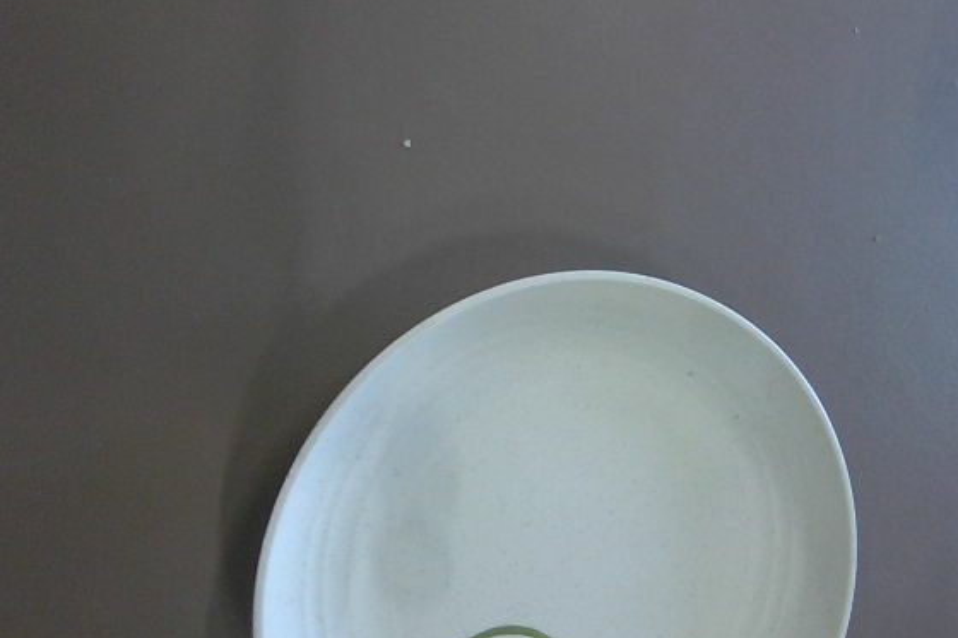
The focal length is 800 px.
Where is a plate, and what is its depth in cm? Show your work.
Position in the image: (587, 459)
Opposite edges: (281, 491), (851, 491)
Size in pixels = 851 - 281 = 570 px
True size ≈ 20.8 cm
Distance from the camera = focal length · true size / size in pixels = 800 · 20.8 / 570 = 29.2 cm
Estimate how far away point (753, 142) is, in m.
0.312
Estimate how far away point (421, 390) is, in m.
0.263
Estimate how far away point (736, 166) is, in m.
0.310
